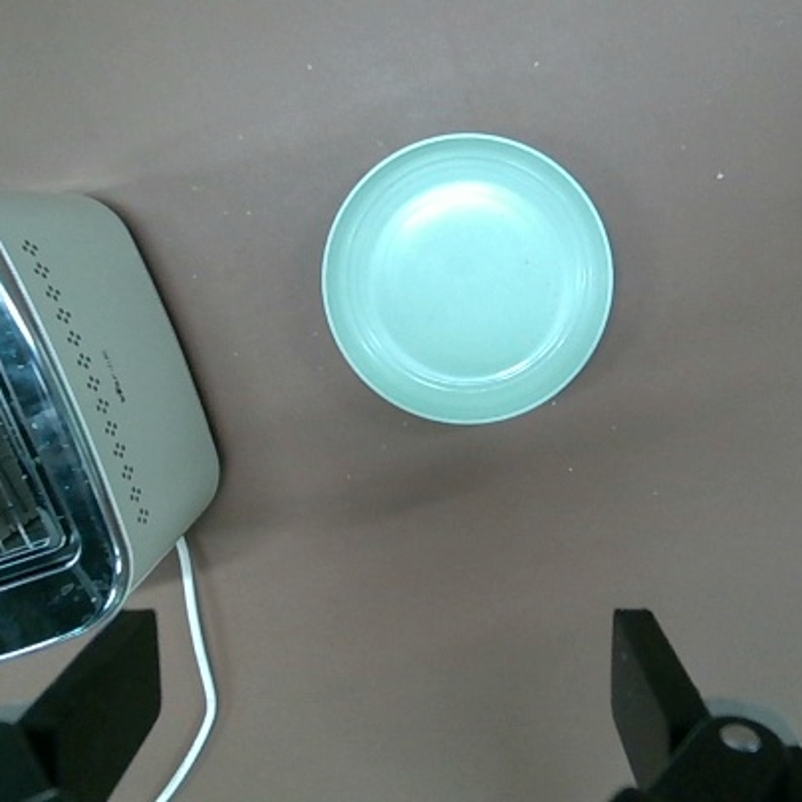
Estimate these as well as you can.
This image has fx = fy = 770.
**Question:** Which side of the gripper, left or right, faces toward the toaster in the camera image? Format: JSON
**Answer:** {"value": "left"}

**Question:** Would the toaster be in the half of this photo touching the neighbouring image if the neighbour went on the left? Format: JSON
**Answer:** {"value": "yes"}

